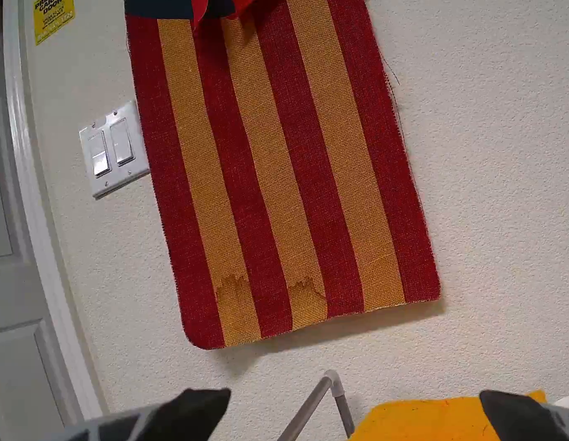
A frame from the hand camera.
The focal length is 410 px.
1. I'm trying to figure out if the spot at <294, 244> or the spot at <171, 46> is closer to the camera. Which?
the spot at <294, 244>
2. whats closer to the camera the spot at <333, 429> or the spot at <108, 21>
the spot at <333, 429>
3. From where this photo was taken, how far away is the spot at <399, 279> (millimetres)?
around 469 mm
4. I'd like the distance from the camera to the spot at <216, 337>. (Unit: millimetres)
around 523 mm
